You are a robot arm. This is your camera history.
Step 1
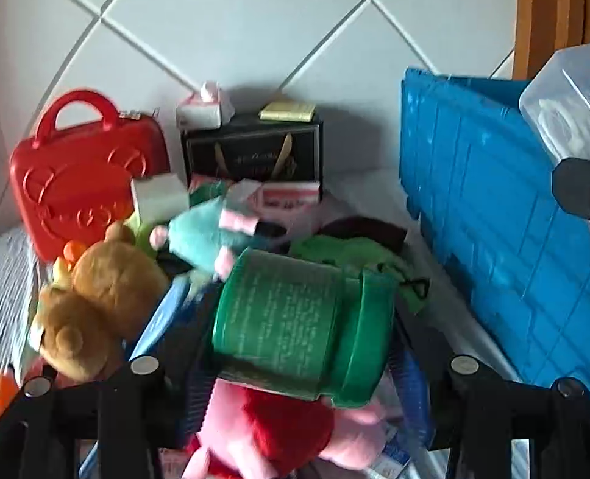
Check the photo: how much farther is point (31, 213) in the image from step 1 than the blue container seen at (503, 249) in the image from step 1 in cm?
18.6
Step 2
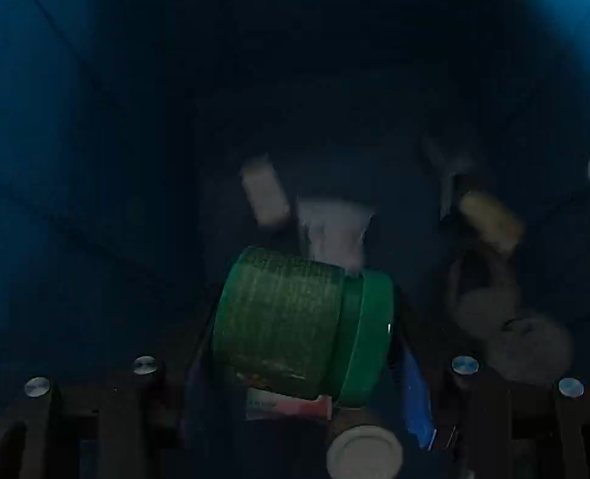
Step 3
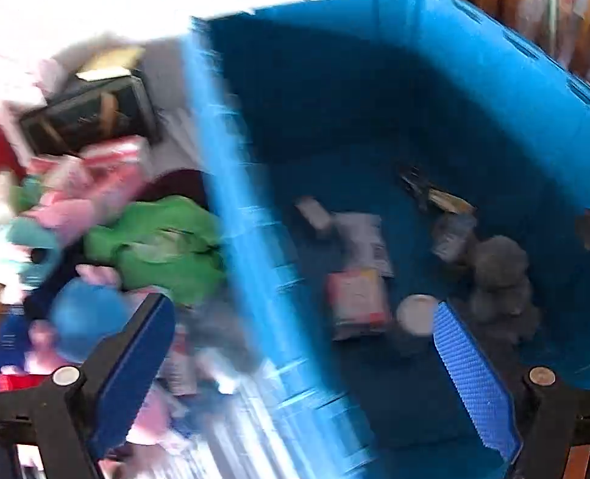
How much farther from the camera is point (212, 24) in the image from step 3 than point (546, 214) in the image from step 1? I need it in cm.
17.6
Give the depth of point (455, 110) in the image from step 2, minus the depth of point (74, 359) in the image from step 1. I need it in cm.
6.7
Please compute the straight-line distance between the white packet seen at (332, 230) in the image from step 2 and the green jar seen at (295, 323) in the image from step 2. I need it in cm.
26.5
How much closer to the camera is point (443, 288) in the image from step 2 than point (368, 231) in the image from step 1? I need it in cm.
29.5
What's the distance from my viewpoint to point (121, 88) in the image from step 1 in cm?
69.6
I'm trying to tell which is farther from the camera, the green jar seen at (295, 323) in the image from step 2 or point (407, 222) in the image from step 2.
point (407, 222) in the image from step 2
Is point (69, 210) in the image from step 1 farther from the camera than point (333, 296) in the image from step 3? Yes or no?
Yes
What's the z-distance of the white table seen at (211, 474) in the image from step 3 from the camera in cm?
39.1
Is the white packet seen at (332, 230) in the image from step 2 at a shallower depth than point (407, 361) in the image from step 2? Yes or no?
No
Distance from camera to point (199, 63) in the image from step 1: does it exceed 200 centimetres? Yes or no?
No
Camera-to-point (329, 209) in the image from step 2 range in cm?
36.2
